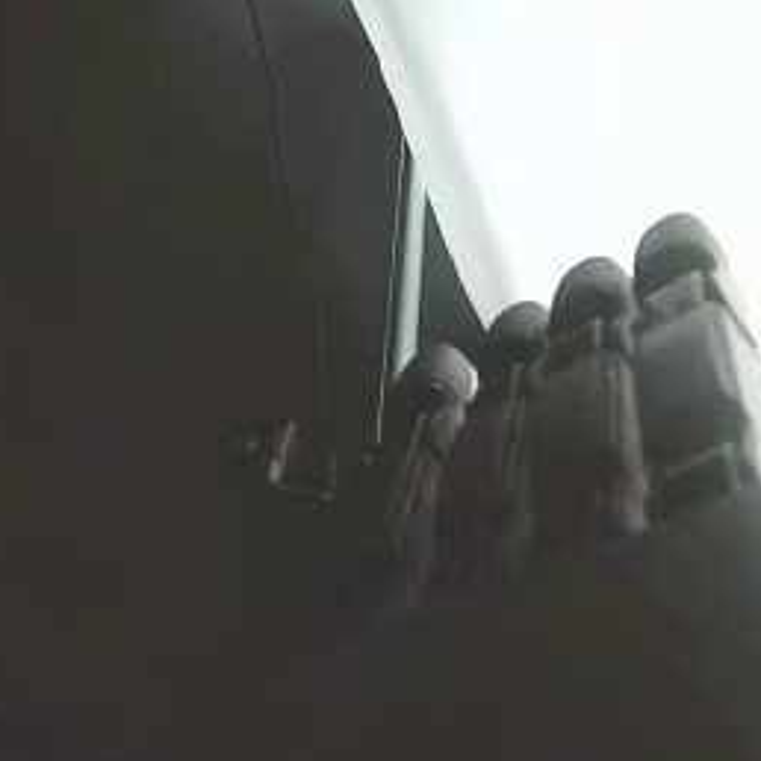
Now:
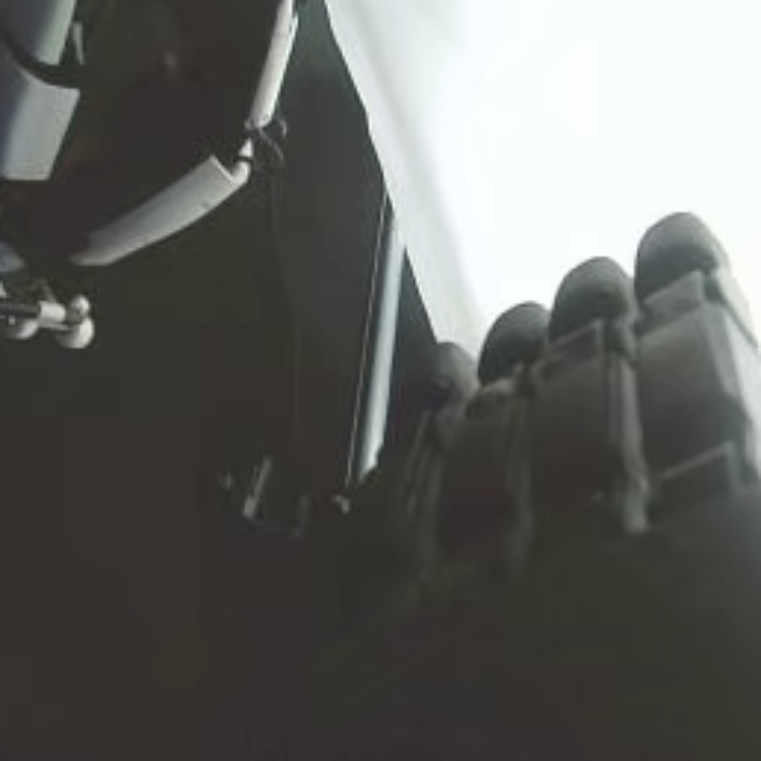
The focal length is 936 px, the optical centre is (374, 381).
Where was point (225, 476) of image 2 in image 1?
[247, 440]
